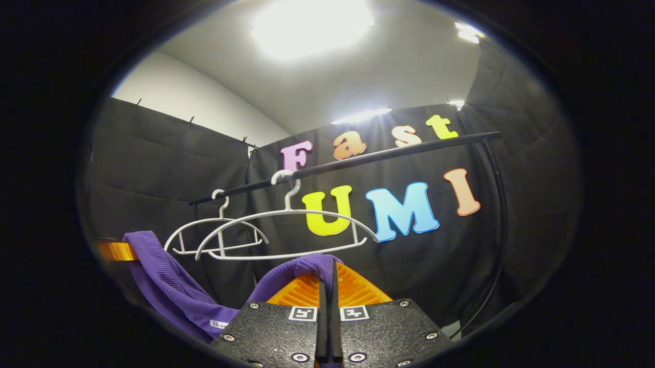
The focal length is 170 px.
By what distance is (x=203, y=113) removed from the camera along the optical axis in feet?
4.416

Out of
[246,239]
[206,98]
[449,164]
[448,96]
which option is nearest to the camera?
[449,164]

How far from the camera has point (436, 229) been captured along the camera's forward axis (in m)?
0.660

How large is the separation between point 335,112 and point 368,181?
212.7cm

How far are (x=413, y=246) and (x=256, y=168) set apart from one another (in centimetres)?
129.9

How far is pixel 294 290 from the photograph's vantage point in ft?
0.296

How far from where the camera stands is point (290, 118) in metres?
2.603

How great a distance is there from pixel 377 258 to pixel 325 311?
0.752 metres

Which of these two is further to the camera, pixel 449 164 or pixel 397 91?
pixel 397 91

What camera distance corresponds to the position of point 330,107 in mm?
2369

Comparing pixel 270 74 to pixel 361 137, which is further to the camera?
pixel 270 74

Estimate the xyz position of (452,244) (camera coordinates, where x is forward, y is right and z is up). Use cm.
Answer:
(59.8, 61.1, -32.0)

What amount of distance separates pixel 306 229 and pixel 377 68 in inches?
90.57

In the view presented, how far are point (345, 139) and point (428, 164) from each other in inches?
23.59

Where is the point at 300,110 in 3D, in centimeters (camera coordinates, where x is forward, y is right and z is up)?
(241.5, -47.2, 143.7)

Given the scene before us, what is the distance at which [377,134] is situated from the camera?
104.5cm

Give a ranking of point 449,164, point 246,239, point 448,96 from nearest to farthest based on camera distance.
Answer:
point 449,164 < point 246,239 < point 448,96

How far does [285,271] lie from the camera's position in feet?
0.395

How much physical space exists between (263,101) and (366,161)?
257.8 centimetres

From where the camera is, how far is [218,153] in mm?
1088

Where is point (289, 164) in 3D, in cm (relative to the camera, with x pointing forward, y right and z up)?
(119.6, -29.1, 19.3)

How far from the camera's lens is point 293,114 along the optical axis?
8.175 feet
